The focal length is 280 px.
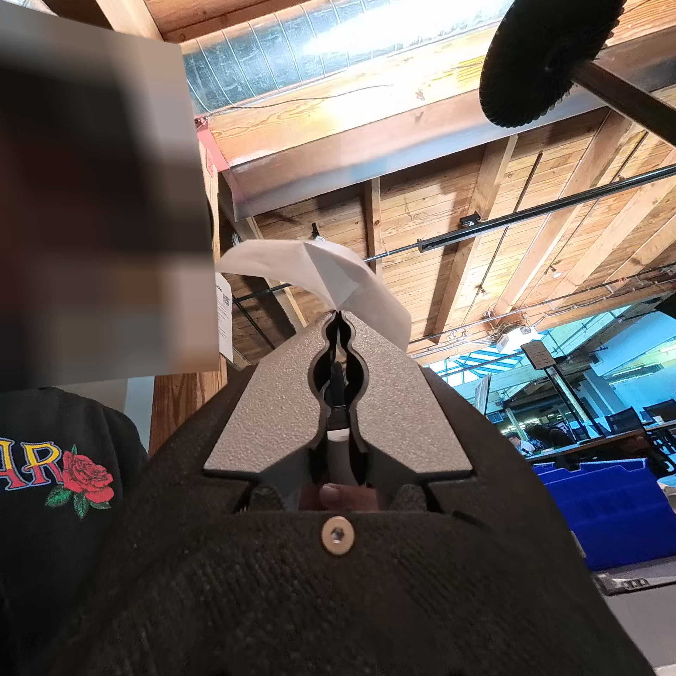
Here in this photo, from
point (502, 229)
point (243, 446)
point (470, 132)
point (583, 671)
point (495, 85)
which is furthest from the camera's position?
point (502, 229)

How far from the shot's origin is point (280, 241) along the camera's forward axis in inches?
4.91

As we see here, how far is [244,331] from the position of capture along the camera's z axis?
14.407 ft

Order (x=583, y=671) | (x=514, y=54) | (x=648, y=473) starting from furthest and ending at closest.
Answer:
(x=514, y=54) → (x=648, y=473) → (x=583, y=671)

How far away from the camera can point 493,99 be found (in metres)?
0.946

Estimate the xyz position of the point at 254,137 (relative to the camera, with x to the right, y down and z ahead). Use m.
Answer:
(-0.511, -1.223, 1.727)

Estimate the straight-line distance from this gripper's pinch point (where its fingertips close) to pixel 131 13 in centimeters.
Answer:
222.4

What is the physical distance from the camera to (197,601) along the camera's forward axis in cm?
4.2

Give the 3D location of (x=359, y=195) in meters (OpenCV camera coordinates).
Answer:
(0.217, -1.448, 2.884)

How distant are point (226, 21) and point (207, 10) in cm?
10.3

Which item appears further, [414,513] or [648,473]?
[648,473]

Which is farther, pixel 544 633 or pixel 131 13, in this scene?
pixel 131 13

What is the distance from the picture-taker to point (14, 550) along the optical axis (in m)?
0.187

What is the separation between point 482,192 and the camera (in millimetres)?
3049

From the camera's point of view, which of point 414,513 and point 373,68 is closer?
point 414,513

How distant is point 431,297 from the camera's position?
15.766 feet

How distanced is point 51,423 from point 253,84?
5.522 feet

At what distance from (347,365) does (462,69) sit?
2.401 metres

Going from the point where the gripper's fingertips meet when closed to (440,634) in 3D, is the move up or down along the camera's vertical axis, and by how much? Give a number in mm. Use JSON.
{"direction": "down", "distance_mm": 56}

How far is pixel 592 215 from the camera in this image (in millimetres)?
4000

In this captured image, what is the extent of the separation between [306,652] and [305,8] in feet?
6.309

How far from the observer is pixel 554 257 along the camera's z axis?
4644 millimetres

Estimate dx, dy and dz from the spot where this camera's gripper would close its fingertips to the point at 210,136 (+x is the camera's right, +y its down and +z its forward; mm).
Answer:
(-737, -1150, 1485)

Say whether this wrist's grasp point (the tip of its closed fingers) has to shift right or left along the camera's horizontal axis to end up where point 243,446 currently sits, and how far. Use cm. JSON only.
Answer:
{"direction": "left", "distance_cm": 2.3}

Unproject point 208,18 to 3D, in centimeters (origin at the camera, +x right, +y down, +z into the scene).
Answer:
(-74.7, -184.1, 163.6)

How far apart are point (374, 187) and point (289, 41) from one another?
1.394 meters

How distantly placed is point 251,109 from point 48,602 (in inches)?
81.80
